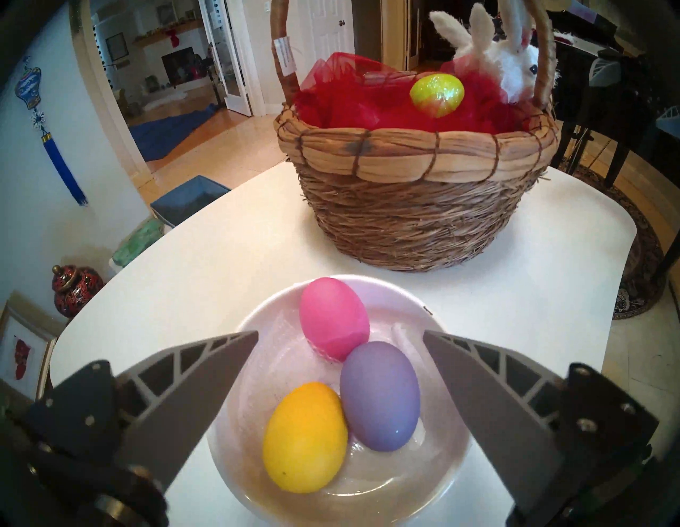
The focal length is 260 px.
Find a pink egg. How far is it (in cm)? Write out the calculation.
Pixel: (333, 323)
Endpoints: (306, 338), (358, 296)
Size in pixels = √((358 − 306)² + (338 − 296)²) = 67 px
Physical size ≈ 3.9 cm
Depth = focal length × physical size / size in pixels = 260 × 3.9 / 67 = 15.1 cm
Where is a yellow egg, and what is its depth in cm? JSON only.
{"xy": [305, 436], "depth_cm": 10.8}
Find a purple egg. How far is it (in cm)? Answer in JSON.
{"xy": [379, 395], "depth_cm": 11.8}
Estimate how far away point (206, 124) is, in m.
3.060
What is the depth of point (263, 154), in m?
2.239
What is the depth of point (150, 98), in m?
3.955
